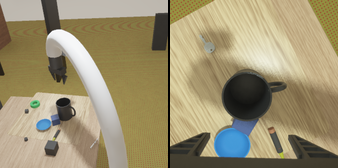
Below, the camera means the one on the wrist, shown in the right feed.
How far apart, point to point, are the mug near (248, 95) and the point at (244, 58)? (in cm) about 8.6 cm
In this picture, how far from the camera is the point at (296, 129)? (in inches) about 15.7 in
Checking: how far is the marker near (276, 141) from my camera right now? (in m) about 0.385 m
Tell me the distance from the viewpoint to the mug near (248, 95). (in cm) about 37.8 cm
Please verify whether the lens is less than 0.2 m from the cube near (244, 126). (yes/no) no
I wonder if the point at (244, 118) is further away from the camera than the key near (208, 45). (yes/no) no
